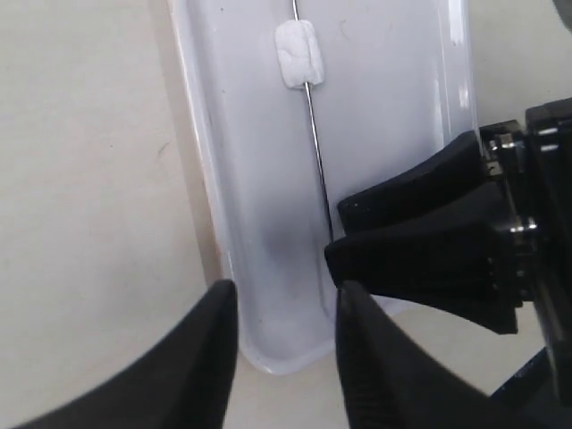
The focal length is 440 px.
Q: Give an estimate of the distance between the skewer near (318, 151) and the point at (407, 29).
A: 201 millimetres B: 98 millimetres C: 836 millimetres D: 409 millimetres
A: B: 98 millimetres
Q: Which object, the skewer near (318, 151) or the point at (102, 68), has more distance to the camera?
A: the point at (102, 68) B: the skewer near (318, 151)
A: B: the skewer near (318, 151)
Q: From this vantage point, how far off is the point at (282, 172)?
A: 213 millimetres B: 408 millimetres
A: A: 213 millimetres
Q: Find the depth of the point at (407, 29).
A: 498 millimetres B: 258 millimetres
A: B: 258 millimetres
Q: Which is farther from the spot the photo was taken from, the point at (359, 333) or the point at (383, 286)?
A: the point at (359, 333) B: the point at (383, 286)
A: B: the point at (383, 286)
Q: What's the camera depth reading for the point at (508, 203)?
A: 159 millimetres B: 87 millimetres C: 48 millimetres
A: A: 159 millimetres
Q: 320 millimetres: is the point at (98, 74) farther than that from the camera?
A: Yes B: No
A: B: No
